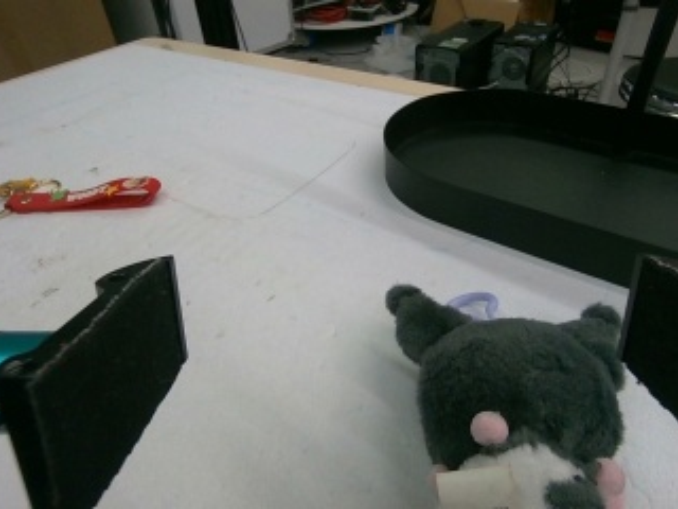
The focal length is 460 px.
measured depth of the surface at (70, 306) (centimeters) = 25.0
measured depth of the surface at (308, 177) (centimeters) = 33.7
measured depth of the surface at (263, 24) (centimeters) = 226.1
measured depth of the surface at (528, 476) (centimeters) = 11.1
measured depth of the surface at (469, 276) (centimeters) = 24.4
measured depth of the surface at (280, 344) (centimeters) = 21.9
